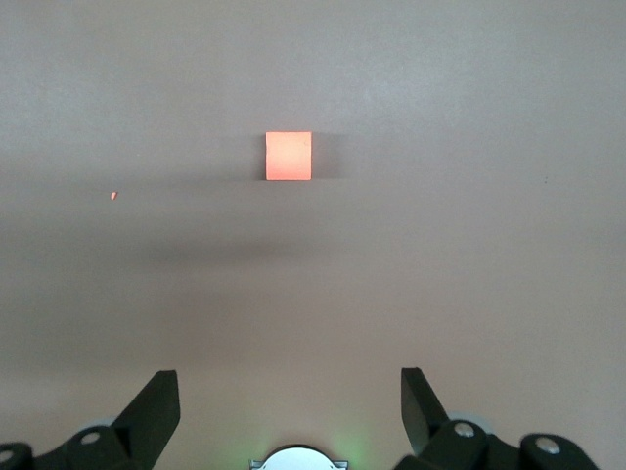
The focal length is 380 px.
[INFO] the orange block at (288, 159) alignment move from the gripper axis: Left 22 mm, up 121 mm
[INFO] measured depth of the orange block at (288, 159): 496 mm
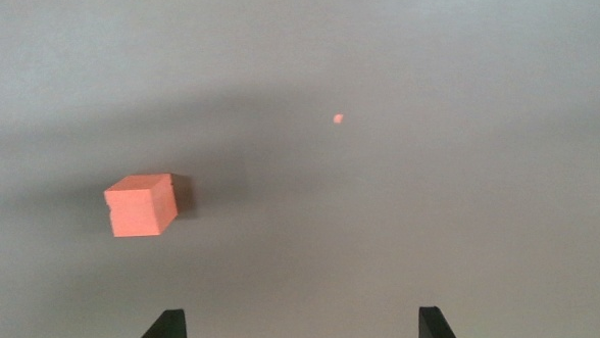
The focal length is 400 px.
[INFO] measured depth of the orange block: 475 mm
